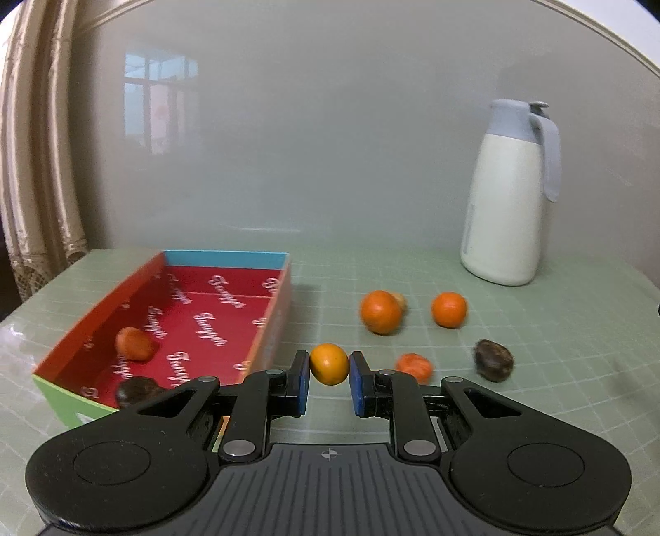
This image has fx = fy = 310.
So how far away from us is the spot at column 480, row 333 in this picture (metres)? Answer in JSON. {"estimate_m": 0.301}
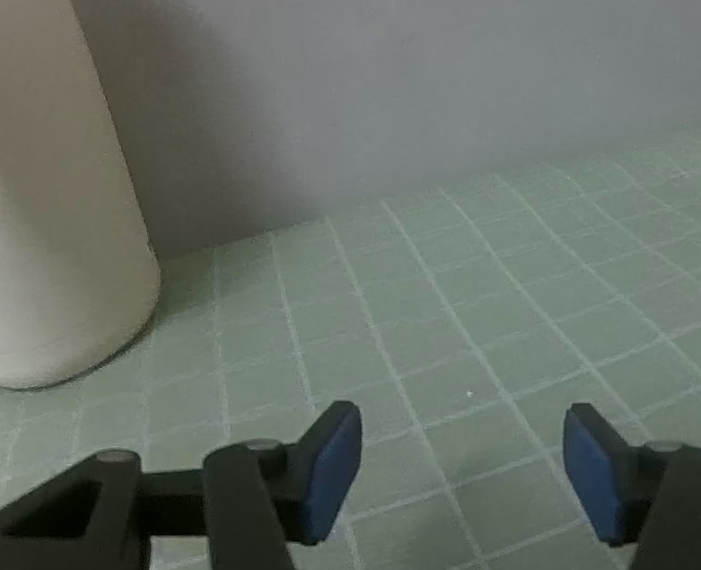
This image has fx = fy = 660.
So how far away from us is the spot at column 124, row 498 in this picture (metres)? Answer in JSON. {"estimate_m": 0.082}
